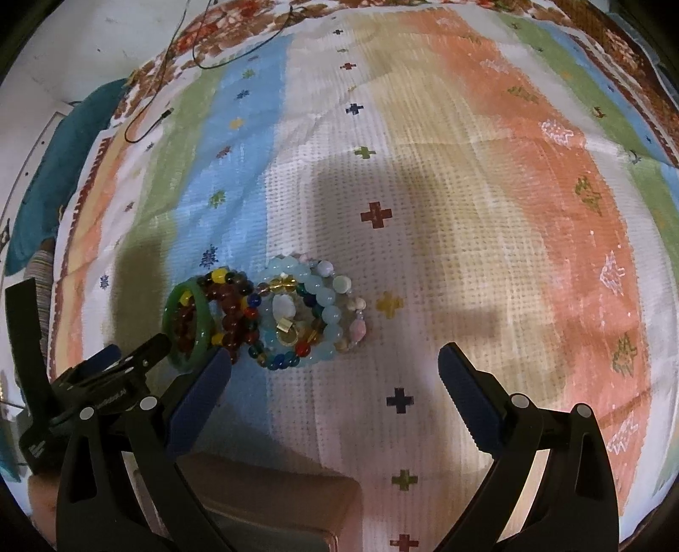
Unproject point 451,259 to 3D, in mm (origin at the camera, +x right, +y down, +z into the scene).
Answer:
(69, -11, 149)

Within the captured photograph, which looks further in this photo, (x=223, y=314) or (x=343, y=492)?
(x=223, y=314)

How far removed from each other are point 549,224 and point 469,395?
0.141 m

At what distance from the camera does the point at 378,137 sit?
184mm

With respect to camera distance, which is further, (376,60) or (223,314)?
(376,60)

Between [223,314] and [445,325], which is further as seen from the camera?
[223,314]

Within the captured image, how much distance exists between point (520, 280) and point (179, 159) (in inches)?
14.47

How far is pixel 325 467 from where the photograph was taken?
0.449ft

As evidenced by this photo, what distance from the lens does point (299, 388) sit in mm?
153

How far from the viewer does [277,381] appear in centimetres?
15.8

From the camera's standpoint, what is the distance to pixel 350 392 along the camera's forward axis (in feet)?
0.475

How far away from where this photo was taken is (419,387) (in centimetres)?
13.4

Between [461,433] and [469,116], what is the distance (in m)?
0.238

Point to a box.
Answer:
(271, 500)

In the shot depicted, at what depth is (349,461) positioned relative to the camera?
5.26 inches

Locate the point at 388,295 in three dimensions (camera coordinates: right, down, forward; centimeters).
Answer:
(2.9, 1.0, 15.2)

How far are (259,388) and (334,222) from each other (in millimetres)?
124

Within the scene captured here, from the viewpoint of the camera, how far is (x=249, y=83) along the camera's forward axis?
270 millimetres
